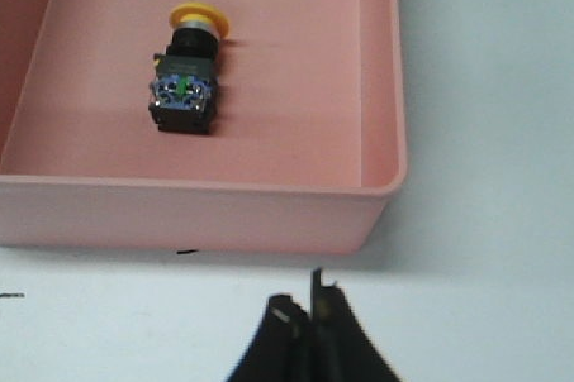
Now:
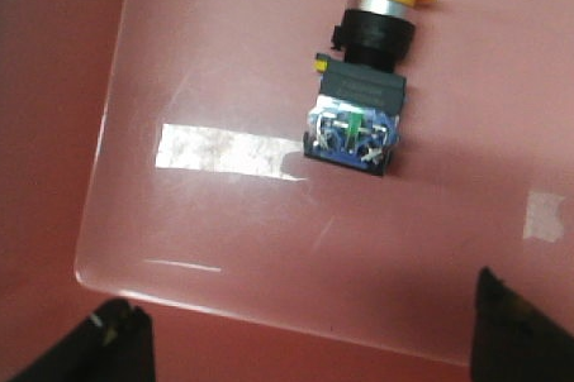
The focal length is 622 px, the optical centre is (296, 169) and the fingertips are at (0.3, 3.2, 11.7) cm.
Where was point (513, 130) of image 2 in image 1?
[296, 102]
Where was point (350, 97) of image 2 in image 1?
[176, 72]
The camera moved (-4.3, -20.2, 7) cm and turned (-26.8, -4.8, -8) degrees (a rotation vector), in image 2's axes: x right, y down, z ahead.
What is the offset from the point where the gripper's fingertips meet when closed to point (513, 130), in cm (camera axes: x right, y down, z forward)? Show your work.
Same point in image 1: (296, 102)
Lens distortion: small
Without the rotation = (296, 102) rotated by (26.8, 4.8, 8) degrees = (388, -229)
Shift in y = -229 - 130 = -359 px
Pixels from centre = -229 - 169 = -398 px
Depth = (focal length * move down - pixels from centre * move ahead) / shift = (622 * (-20.2) - (-398) * 7) / (-359) = (-12564.4 - (-2786)) / (-359) = -9778.4 / (-359) = 27.2 cm
Right of the camera = (x - centre x) * depth / focal length = (513 - 296) * 27.2 / 622 = 9.5 cm
Down from the camera = (y - centre y) * depth / focal length = (130 - 169) * 27.2 / 622 = -1.7 cm
Offset = (right, down, depth) - fingertips = (9.5, -1.7, 27.2) - (0.3, 3.2, 11.7) = (9.2, -4.9, 15.5) cm
Would closing now pinch that exact spot? no
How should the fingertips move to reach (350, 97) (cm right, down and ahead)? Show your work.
Same point in image 1: (176, 72)
Lens distortion: small
Without the rotation = (176, 72) rotated by (26.8, 4.8, 8) degrees = (251, -290)
Shift in y = -290 - 97 = -387 px
Pixels from centre = -290 - 169 = -459 px
Depth = (focal length * move down - pixels from centre * move ahead) / shift = (622 * (-20.2) - (-459) * 7) / (-387) = (-12564.4 - (-3213)) / (-387) = -9351.4 / (-387) = 24.2 cm
Right of the camera = (x - centre x) * depth / focal length = (350 - 296) * 24.2 / 622 = 2.1 cm
Down from the camera = (y - centre y) * depth / focal length = (97 - 169) * 24.2 / 622 = -2.8 cm
Offset = (right, down, depth) - fingertips = (2.1, -2.8, 24.2) - (0.3, 3.2, 11.7) = (1.8, -6.0, 12.5) cm
Would closing now pinch that exact spot? no
